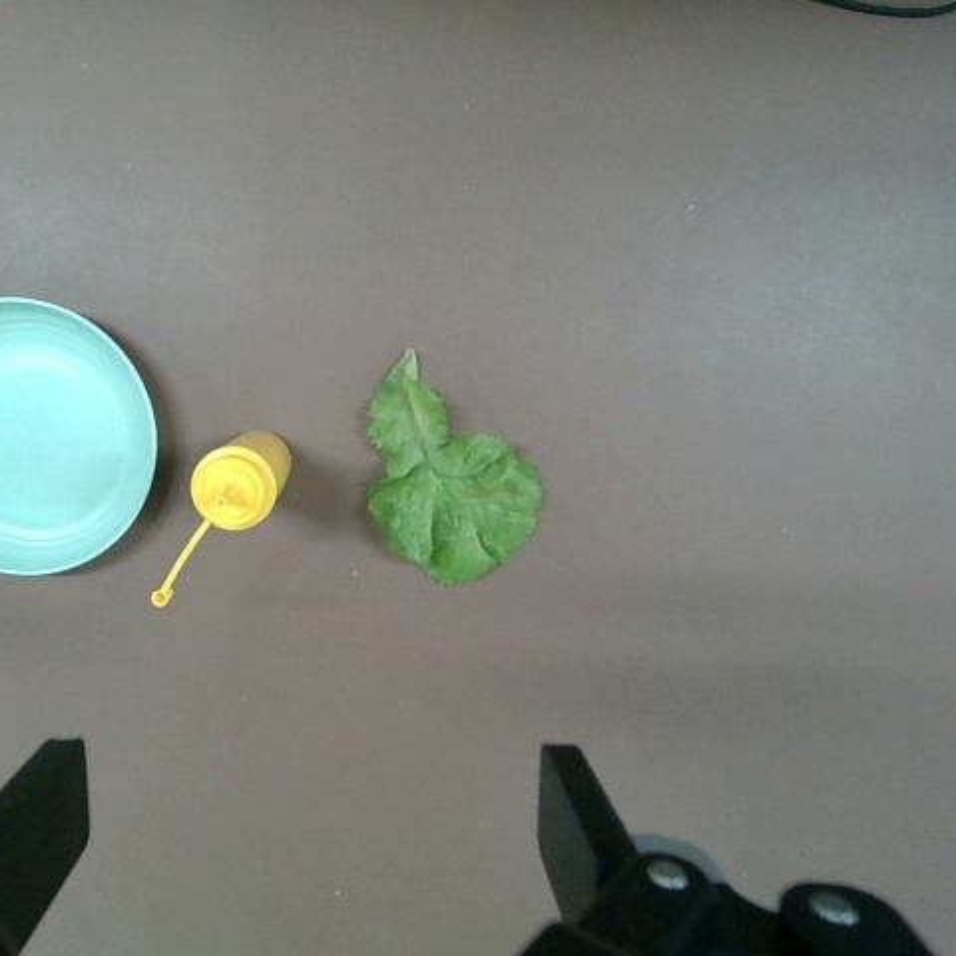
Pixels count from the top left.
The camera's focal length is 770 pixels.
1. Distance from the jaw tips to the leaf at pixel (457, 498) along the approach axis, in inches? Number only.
15.7
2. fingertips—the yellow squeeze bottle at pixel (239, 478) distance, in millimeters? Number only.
270
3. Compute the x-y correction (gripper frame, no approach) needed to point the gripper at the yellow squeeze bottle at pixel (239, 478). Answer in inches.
left 2.3 / up 1.2
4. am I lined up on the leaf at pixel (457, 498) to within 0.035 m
no
